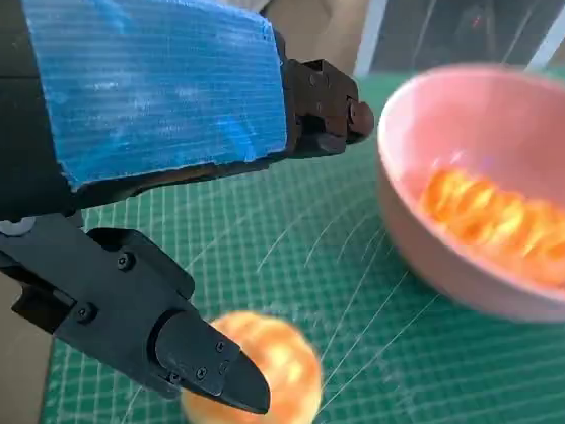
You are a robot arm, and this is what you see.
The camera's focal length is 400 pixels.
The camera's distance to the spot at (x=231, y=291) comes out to 28 cm.
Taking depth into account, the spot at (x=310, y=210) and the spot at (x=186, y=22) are 27 cm apart.
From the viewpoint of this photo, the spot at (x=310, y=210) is 33 cm away.
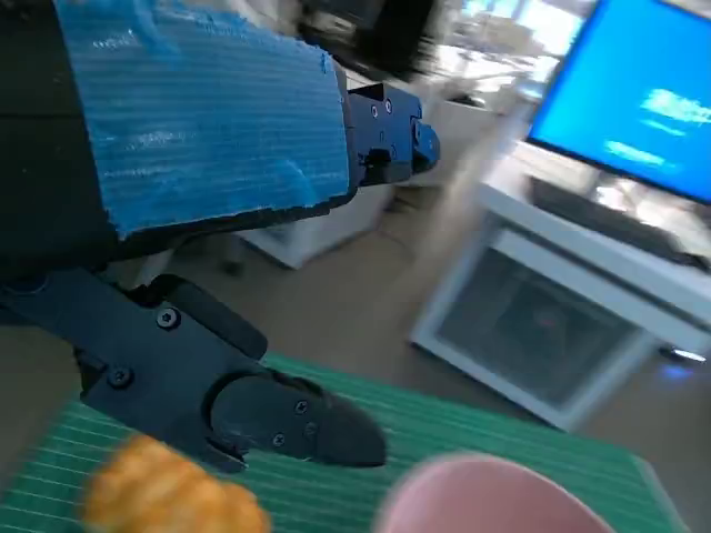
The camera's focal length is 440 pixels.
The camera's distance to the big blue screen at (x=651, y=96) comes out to 85 cm.
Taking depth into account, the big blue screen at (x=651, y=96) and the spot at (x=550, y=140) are 20 cm apart.
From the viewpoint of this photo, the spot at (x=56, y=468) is 29 cm away.
